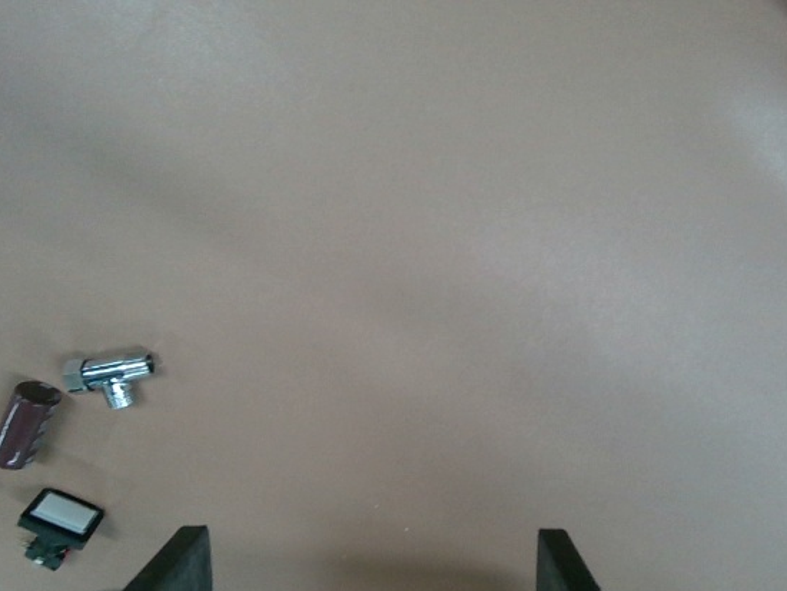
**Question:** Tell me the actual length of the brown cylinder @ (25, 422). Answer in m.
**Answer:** ~0.067 m

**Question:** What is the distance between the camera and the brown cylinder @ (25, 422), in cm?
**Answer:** ~39.2 cm

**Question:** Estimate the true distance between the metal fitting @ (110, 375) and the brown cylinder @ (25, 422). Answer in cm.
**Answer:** ~7.0 cm

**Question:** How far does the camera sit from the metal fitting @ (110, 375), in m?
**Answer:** ~0.394 m

